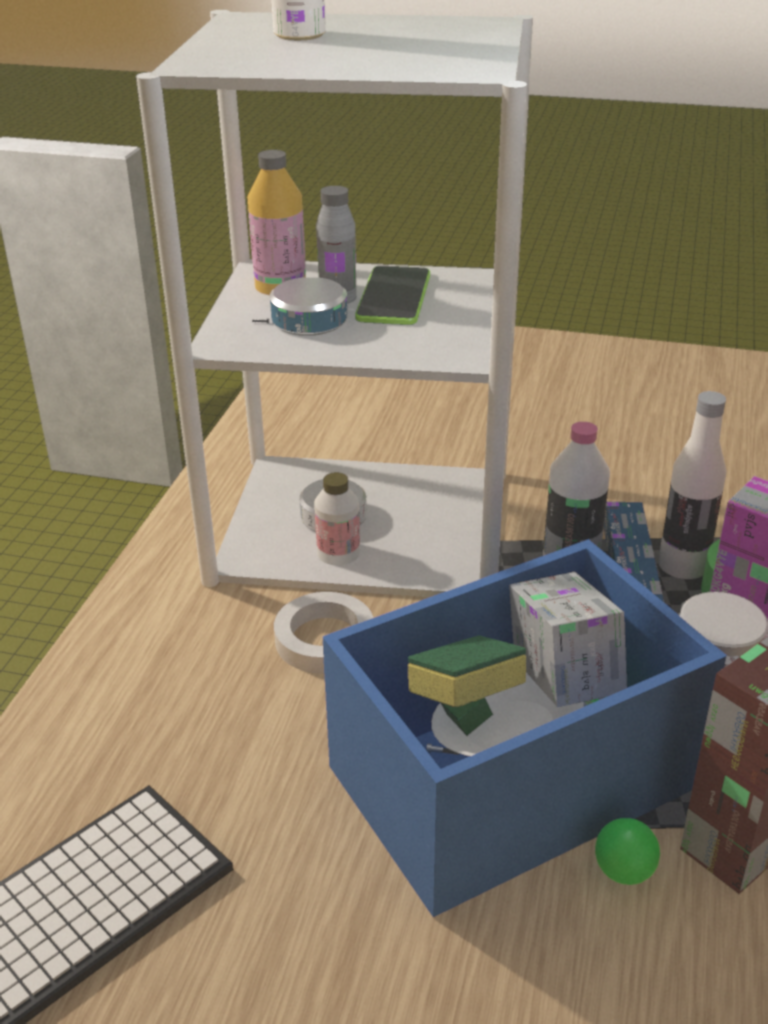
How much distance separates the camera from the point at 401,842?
1.02 metres

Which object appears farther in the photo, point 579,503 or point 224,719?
point 579,503

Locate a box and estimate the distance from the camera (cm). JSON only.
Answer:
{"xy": [569, 638], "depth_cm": 102.4}

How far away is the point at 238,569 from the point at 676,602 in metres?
0.52

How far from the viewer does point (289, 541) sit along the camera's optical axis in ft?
4.71

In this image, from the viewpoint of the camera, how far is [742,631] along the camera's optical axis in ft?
3.56

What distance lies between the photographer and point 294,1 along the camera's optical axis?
3.722 ft

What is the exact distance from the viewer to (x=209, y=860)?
1.03 m

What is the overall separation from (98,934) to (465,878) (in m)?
0.31

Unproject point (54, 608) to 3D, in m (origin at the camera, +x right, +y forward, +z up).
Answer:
(-0.659, 2.307, -0.193)

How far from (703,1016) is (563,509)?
58.5 centimetres

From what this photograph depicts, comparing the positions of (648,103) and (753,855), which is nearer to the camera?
(753,855)

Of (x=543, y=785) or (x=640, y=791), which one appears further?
(x=640, y=791)

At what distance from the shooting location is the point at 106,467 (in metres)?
2.68

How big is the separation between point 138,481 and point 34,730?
5.009ft

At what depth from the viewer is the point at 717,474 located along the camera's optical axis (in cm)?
130.7

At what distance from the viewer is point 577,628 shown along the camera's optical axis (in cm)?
102.3

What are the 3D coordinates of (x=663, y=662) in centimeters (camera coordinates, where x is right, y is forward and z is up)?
(26.4, 109.2, -14.2)
